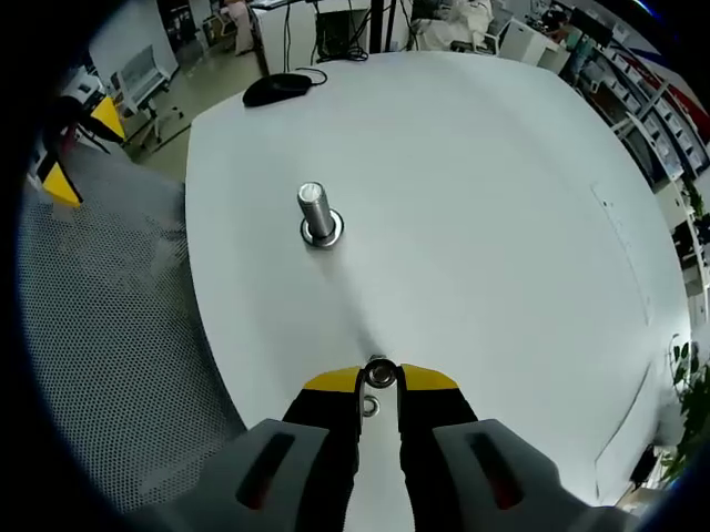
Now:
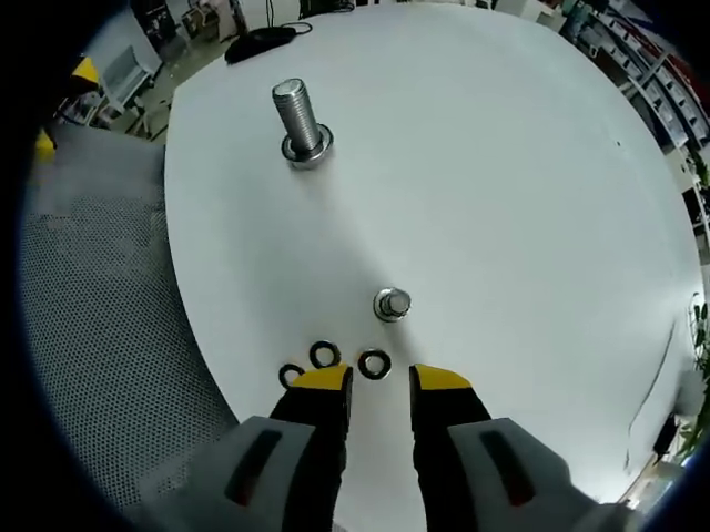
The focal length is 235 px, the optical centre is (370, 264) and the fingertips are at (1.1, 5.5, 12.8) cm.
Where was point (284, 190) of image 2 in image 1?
[301, 265]
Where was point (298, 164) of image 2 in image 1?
[314, 247]
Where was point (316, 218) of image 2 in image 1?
[328, 294]
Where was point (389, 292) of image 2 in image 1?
[381, 359]
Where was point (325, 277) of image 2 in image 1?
[333, 341]
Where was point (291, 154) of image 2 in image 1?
[308, 237]
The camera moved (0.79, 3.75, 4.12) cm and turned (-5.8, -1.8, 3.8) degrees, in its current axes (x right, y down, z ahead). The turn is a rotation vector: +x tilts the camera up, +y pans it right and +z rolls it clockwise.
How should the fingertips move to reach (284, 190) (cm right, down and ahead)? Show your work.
Match in image 1: (301, 265)
Lens distortion: too large to triangulate
Estimated depth ≈ 15.2 cm
Right of the camera ≈ -6.1 cm
Down from the camera ≈ -5.2 cm
From the fingertips = (right, down, depth) - fingertips = (-6.1, -5.2, 15.2) - (1.1, 5.5, 12.8) = (-7.2, -10.7, 2.4) cm
Between the fingers? no
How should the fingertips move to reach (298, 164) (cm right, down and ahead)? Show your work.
Match in image 1: (314, 247)
Lens distortion: too large to triangulate
Estimated depth ≈ 14.5 cm
Right of the camera ≈ -4.9 cm
Down from the camera ≈ -6.8 cm
From the fingertips = (right, down, depth) - fingertips = (-4.9, -6.8, 14.5) - (1.1, 5.5, 12.8) = (-6.0, -12.3, 1.7) cm
Between the fingers? no
